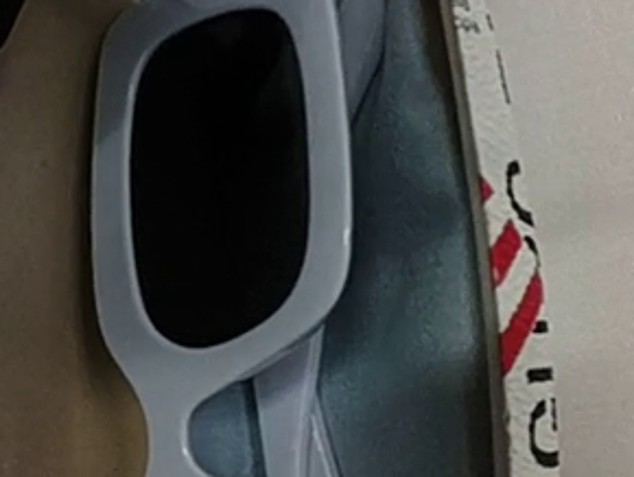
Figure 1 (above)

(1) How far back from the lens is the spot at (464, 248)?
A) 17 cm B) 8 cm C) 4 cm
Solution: B
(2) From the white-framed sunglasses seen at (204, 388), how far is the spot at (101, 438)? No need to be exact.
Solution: 2 cm.
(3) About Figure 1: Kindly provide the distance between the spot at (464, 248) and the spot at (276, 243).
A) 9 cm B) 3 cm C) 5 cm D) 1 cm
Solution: B
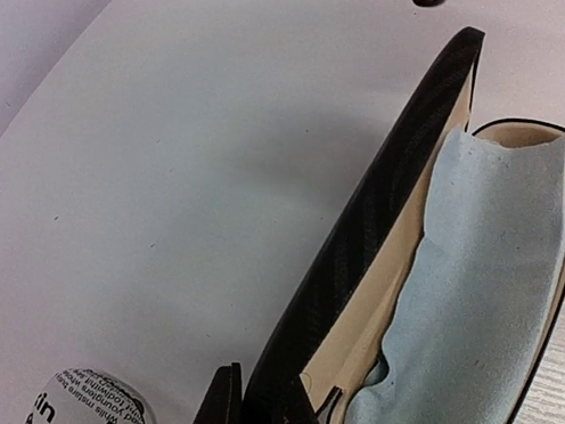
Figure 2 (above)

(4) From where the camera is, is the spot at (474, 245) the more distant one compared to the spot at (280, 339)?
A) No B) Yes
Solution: B
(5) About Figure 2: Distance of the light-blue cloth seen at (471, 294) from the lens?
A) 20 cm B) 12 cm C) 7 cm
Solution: B
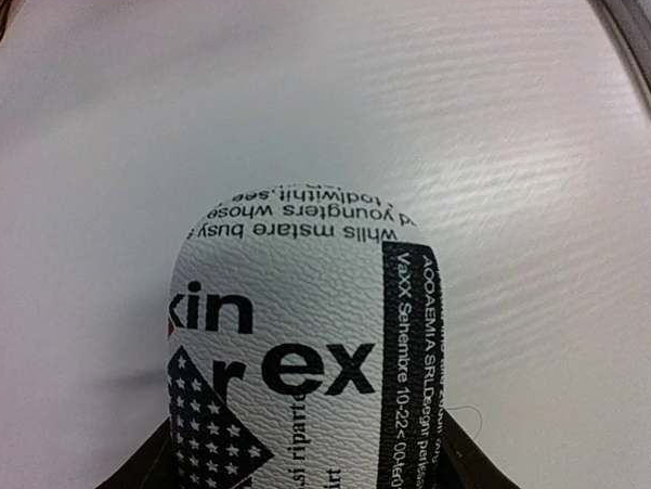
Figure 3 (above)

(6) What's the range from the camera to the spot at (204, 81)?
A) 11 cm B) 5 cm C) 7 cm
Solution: A
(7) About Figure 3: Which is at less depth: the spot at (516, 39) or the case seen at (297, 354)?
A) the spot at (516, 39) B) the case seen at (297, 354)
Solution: B
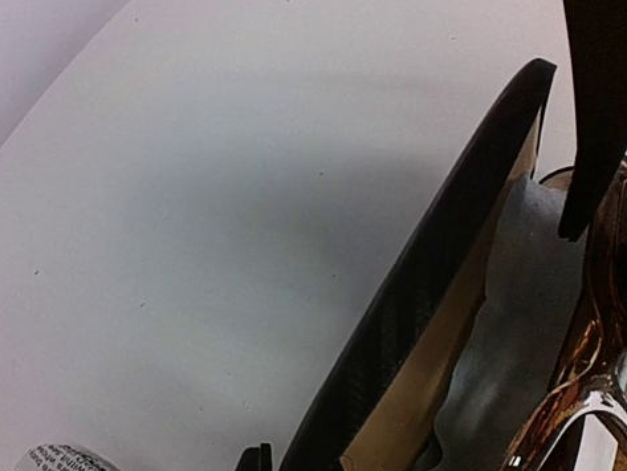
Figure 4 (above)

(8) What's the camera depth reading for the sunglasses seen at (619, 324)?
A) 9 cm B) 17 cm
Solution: A
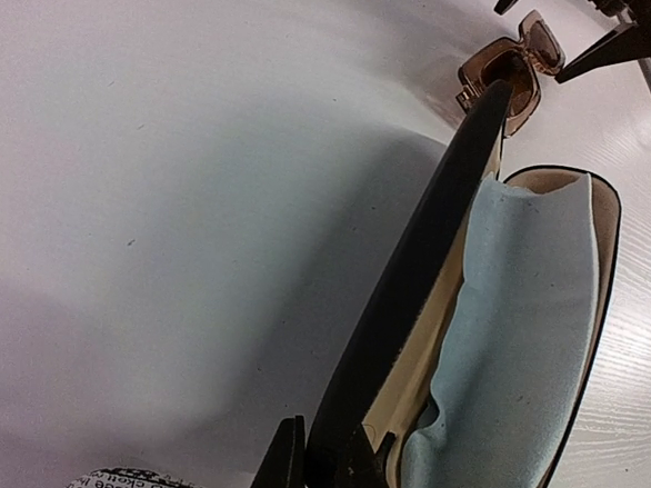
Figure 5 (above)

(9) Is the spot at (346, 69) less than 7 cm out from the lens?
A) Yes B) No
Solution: B
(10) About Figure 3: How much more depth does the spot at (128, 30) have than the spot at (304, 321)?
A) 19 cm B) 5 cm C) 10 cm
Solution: B
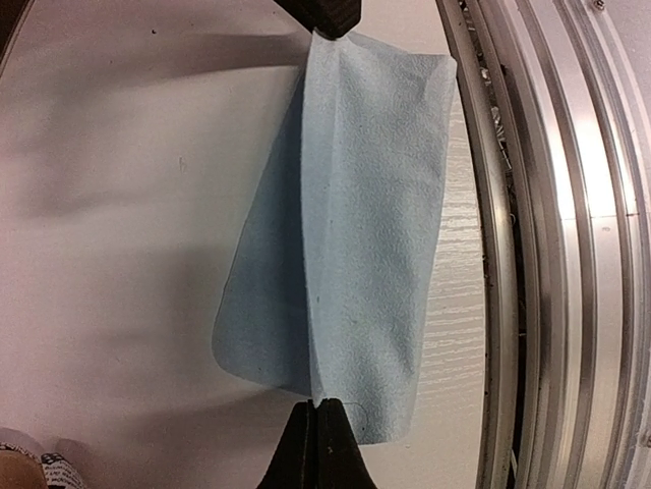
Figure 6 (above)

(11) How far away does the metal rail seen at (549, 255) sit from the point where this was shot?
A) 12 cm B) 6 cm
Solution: A
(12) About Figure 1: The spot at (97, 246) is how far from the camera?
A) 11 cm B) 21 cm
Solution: A
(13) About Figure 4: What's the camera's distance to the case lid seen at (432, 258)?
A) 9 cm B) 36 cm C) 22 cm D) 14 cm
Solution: A
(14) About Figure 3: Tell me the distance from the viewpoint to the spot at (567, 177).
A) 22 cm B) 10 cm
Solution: B
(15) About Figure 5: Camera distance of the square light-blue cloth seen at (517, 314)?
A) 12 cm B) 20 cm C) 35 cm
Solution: A
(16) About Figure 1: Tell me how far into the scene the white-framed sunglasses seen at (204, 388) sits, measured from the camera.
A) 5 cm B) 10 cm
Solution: B
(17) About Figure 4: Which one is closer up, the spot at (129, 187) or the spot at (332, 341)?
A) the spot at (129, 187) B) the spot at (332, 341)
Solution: B
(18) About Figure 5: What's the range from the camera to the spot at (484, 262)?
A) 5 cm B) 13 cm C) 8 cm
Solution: B
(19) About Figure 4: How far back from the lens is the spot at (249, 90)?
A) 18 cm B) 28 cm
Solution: B
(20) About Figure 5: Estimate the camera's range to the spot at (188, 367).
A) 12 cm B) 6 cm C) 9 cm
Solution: A
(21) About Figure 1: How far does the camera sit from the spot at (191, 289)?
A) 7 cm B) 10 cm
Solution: B
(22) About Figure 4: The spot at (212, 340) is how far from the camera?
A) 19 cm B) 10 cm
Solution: A
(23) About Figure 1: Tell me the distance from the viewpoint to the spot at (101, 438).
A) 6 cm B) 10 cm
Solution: B
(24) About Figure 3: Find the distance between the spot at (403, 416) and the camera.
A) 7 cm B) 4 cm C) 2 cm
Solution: A
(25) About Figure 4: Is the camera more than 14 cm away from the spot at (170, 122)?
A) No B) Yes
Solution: B
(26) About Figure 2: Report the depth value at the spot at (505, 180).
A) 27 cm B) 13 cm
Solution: B
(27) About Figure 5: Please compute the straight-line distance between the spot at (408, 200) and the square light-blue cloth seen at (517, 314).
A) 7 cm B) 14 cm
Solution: A
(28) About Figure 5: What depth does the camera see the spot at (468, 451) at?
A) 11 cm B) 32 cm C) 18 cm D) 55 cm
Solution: A
